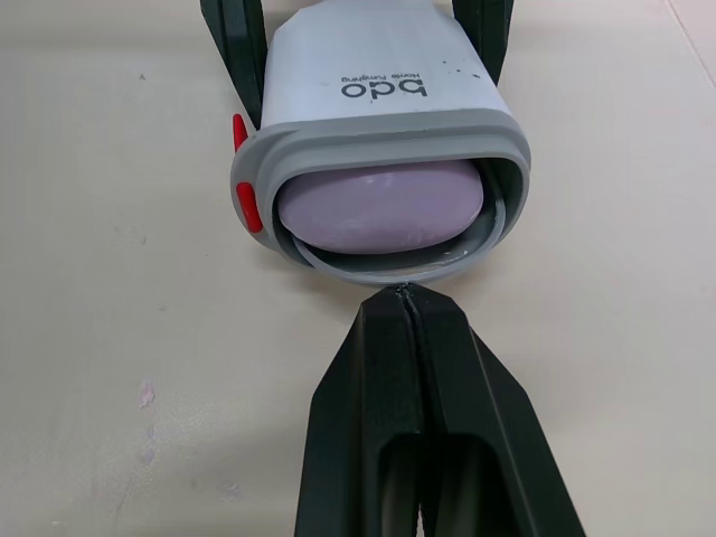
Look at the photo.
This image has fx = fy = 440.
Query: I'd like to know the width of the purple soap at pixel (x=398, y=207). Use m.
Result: 0.020m
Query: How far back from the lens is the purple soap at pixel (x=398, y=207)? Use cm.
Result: 10.1cm
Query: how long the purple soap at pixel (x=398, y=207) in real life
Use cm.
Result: 4.9cm
